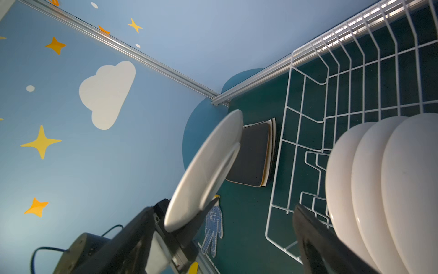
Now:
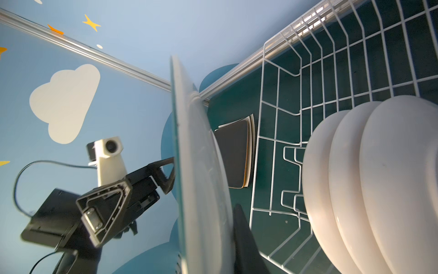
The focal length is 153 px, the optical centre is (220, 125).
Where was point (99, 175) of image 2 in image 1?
moved
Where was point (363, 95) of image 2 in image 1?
[390, 109]
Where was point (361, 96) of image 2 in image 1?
[389, 110]
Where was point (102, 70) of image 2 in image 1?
[138, 67]
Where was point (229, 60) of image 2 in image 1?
[255, 64]
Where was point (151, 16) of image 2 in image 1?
[188, 22]
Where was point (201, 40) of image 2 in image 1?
[231, 44]
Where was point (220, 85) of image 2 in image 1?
[244, 87]
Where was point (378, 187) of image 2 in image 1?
[397, 192]
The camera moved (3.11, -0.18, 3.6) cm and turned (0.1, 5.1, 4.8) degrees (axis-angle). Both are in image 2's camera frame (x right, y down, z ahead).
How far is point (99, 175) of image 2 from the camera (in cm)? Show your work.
Same point in image 1: it moved, so can't triangulate
Depth by eye ≈ 23.7 cm
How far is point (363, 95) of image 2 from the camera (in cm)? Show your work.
Same point in image 1: (390, 109)
Lens distortion: small
Corrected for the turn = (390, 109) rotated by (-0.1, -5.1, -4.8) degrees = (361, 98)
Shift in y = 98 - 95 = 3 px, too small to triangulate
Depth by eye ≈ 28.6 cm
